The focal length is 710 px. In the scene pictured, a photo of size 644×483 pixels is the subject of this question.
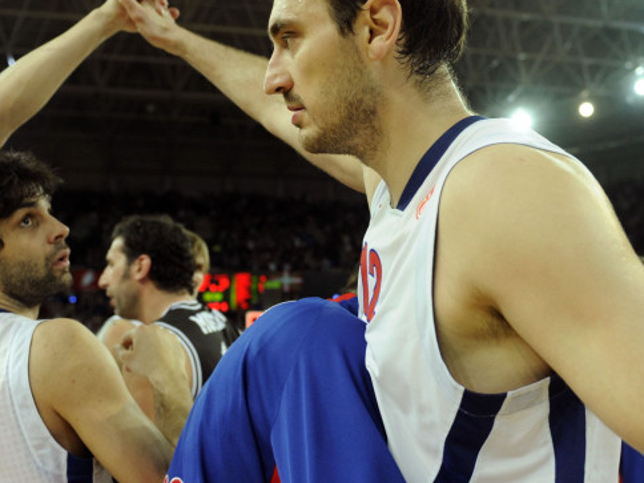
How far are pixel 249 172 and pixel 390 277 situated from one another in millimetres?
22379

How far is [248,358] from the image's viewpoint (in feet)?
3.97

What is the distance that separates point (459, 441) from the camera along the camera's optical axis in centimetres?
110

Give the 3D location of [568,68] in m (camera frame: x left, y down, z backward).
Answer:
(-5.56, -3.89, -16.15)

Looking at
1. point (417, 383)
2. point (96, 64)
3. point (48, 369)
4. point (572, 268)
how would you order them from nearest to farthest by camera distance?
point (572, 268), point (417, 383), point (48, 369), point (96, 64)

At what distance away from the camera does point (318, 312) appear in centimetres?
124

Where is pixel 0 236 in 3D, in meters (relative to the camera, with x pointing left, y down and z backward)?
(0.88, -0.01, -1.94)

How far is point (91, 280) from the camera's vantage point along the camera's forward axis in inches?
735

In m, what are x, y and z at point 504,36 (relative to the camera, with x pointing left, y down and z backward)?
(-3.65, -4.09, -14.33)

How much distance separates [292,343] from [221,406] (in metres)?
0.17

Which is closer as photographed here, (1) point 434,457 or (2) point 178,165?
(1) point 434,457

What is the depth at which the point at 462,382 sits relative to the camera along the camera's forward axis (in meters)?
1.07

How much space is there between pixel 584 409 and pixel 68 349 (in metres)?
1.18

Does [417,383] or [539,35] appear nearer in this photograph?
[417,383]

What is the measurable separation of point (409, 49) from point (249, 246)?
66.2 feet

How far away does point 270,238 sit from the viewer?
22.0m

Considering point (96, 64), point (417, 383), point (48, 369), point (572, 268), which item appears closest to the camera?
point (572, 268)

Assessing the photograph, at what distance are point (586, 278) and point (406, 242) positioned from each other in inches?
13.4

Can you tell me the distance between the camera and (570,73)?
56.8 ft

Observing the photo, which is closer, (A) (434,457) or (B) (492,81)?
(A) (434,457)

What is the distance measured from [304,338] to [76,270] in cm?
1883

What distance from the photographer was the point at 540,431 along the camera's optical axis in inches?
43.8

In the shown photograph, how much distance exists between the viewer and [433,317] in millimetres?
1060
